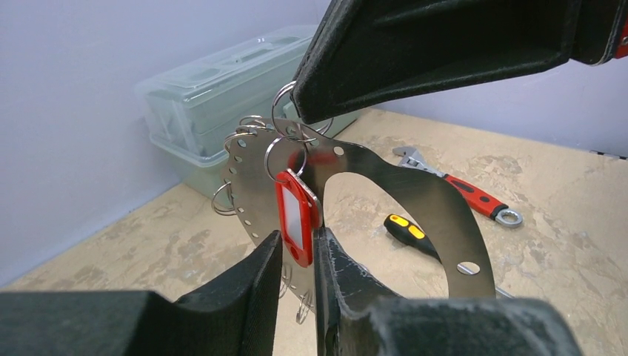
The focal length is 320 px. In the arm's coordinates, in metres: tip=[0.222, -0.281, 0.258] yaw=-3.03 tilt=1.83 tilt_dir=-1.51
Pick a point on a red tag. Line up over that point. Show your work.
Red tag: pixel (299, 216)
Going straight down, the gripper lands at: (301, 233)
Gap right in the image ≈ 0.002 m
Gap up in the image ≈ -0.007 m (measured in the arm's xy plane; from this camera angle, the point appears above the landing spot)
Image right, in the arm's axes = (cos(yaw), sin(yaw)) = (cos(-3.03), sin(-3.03)) = (-0.994, -0.111)
Image up, in the arm's axes = (-sin(yaw), cos(yaw)) = (0.111, -0.994)
Move = gap right · image right + gap up · image up = 0.002 · (-0.994, -0.111) + (-0.007) · (0.111, -0.994) = (-0.003, 0.007) m
Target = tip + move = (0.222, -0.281) + (-0.003, 0.007) = (0.219, -0.274) m
Length of the move = √((-0.003)² + 0.007²) = 0.008 m
Lined up before the move (within 0.02 m)? 0.008 < 0.02, so yes
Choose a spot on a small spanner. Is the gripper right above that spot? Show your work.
Small spanner: pixel (485, 204)
Going straight down, the gripper lands at: (301, 233)
Gap right in the image ≈ 0.219 m
Gap up in the image ≈ 0.254 m
Image right, in the arm's axes = (cos(yaw), sin(yaw)) = (cos(-3.03), sin(-3.03)) = (-0.994, -0.111)
Image up, in the arm's axes = (-sin(yaw), cos(yaw)) = (0.111, -0.994)
Move = gap right · image right + gap up · image up = 0.219 · (-0.994, -0.111) + 0.254 · (0.111, -0.994) = (-0.189, -0.277) m
Target = tip + move = (0.222, -0.281) + (-0.189, -0.277) = (0.033, -0.558) m
Length of the move = √((-0.189)² + (-0.277)²) = 0.335 m
Lined up (within 0.02 m)? 0.335 ≥ 0.02, so no
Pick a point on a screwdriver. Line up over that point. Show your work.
Screwdriver: pixel (402, 229)
Going straight down, the gripper lands at: (301, 233)
Gap right in the image ≈ 0.088 m
Gap up in the image ≈ 0.212 m
Image right, in the arm's axes = (cos(yaw), sin(yaw)) = (cos(-3.03), sin(-3.03)) = (-0.994, -0.111)
Image up, in the arm's axes = (-sin(yaw), cos(yaw)) = (0.111, -0.994)
Move = gap right · image right + gap up · image up = 0.088 · (-0.994, -0.111) + 0.212 · (0.111, -0.994) = (-0.064, -0.220) m
Target = tip + move = (0.222, -0.281) + (-0.064, -0.220) = (0.158, -0.501) m
Length of the move = √((-0.064)² + (-0.220)²) = 0.229 m
Lined up before the move (within 0.02 m)? 0.229 ≥ 0.02, so no
